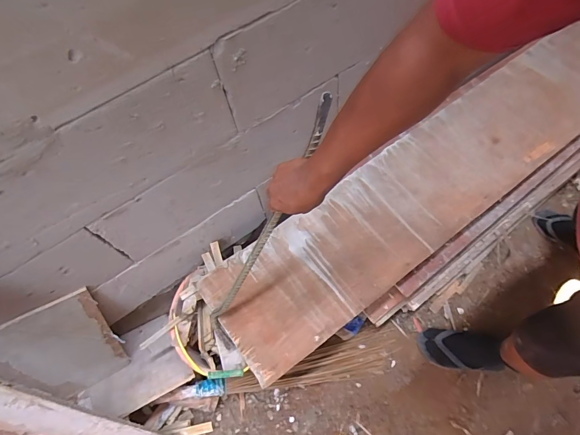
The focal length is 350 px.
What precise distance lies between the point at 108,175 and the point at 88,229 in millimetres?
141

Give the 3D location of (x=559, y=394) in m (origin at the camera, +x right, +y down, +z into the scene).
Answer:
(0.867, 0.571, 1.109)

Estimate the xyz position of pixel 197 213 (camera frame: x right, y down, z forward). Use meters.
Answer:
(-0.231, -0.011, 0.857)

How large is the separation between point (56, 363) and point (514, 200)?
4.586ft

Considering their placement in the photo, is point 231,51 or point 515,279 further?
point 515,279

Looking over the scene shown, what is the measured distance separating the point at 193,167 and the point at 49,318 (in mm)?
481

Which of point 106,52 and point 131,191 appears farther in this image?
point 131,191

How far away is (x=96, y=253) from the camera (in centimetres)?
74.0

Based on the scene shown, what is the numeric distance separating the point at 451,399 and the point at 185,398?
2.735 feet

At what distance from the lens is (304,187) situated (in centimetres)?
49.1

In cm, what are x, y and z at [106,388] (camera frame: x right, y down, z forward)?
(-50.3, 47.1, 94.8)

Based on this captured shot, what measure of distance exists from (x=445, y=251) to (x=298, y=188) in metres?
0.714

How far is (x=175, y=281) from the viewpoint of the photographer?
1.053 meters

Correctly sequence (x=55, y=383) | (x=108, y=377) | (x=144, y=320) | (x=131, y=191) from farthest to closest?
1. (x=144, y=320)
2. (x=108, y=377)
3. (x=55, y=383)
4. (x=131, y=191)

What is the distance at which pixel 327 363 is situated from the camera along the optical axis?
1.133 metres

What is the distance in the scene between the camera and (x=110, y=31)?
0.440 m

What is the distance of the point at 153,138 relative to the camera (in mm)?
602

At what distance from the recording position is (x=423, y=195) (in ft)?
3.509

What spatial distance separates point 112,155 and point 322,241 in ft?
1.903

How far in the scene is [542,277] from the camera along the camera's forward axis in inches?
50.47

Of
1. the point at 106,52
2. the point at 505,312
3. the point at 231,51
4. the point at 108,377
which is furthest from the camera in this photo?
the point at 505,312

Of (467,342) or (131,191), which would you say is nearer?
(131,191)

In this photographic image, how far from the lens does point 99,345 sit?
0.902 m
